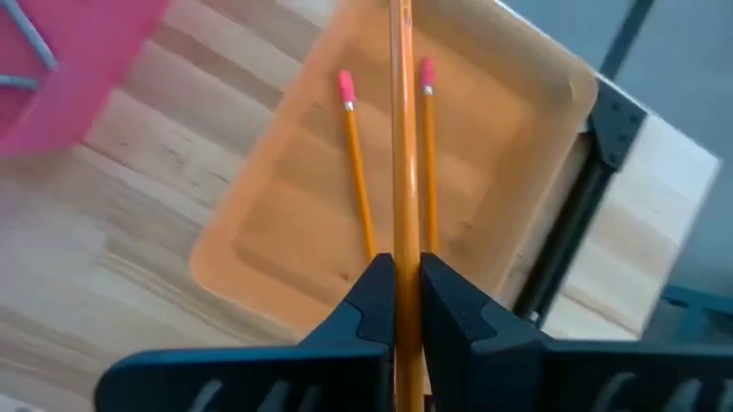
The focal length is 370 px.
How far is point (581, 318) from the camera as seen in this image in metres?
0.338

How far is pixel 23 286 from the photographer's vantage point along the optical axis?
0.257 m

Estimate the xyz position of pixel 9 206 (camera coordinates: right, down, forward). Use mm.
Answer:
(-253, 0, 255)

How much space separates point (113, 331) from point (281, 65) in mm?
233

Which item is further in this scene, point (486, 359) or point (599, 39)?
point (599, 39)

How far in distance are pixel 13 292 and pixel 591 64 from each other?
1.594m

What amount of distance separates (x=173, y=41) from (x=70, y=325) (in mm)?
219

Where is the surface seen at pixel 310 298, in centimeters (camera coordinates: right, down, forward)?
(-5.0, 7.2, 29.4)

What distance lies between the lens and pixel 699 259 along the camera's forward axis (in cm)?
127.3

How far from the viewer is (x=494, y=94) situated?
12.65 inches

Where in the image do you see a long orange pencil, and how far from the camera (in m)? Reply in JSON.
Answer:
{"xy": [400, 126], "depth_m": 0.098}

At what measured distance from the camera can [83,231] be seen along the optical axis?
0.865ft

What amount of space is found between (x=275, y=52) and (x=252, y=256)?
16.0 cm

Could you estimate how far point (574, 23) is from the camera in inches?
51.78

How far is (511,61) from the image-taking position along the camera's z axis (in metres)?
0.297

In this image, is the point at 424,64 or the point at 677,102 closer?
the point at 424,64

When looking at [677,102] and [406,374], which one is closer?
[406,374]

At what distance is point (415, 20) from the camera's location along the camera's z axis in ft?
0.984
